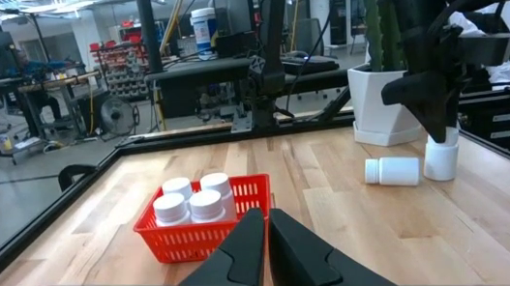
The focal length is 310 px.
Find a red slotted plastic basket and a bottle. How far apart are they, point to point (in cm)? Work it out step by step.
Red slotted plastic basket: pixel (186, 243), depth: about 33.5 cm
Bottle: pixel (390, 170), depth: about 42.8 cm
Offset across the image: about 27.6 cm
Depth offset = 42.8 - 33.5 = 9.3 cm
Distance = sqrt(offset across the image^2 + depth offset^2) = sqrt(27.6^2 + 9.3^2) = 29.1 cm
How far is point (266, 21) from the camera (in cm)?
60.4
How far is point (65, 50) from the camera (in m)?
3.620
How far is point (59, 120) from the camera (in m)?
3.590
